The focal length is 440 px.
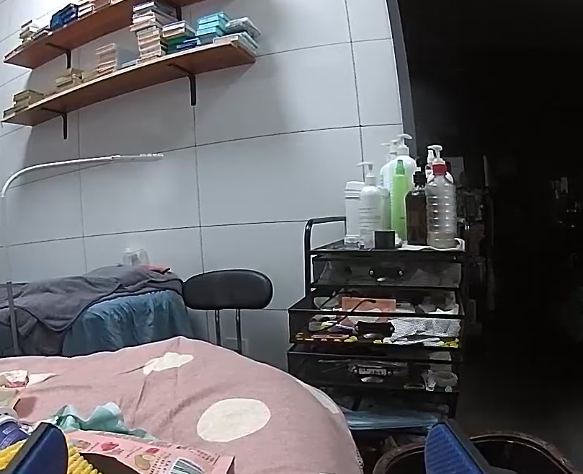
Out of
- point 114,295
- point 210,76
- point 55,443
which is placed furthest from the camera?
point 210,76

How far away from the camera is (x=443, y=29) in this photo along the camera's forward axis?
4.497 ft

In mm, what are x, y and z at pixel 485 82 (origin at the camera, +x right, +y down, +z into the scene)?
(752, -613, 1532)

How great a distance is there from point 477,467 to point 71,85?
6.111 ft

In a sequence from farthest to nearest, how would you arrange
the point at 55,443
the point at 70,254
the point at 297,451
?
the point at 70,254 > the point at 297,451 > the point at 55,443

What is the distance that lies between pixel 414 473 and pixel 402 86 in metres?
1.20

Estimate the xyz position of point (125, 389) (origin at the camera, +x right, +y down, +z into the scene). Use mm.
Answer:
(-180, 164, 438)

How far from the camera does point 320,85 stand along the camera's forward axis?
1421 millimetres

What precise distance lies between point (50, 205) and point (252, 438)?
1869mm

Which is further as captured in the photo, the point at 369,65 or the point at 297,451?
the point at 369,65

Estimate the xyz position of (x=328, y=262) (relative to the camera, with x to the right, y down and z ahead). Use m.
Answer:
(0.082, 0.054, 0.970)

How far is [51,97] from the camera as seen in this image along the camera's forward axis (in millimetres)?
1570

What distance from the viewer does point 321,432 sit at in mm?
373

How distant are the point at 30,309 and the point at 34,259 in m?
1.07

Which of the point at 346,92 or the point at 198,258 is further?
the point at 198,258

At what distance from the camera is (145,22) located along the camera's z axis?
56.34 inches

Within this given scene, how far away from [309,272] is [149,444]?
682 millimetres

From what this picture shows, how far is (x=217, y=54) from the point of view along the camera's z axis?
4.603ft

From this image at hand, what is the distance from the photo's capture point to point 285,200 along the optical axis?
1.48m

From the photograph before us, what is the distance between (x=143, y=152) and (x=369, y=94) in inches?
34.59

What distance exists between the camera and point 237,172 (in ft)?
5.01

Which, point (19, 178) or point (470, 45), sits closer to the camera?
point (470, 45)

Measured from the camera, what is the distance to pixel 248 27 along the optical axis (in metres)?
1.39
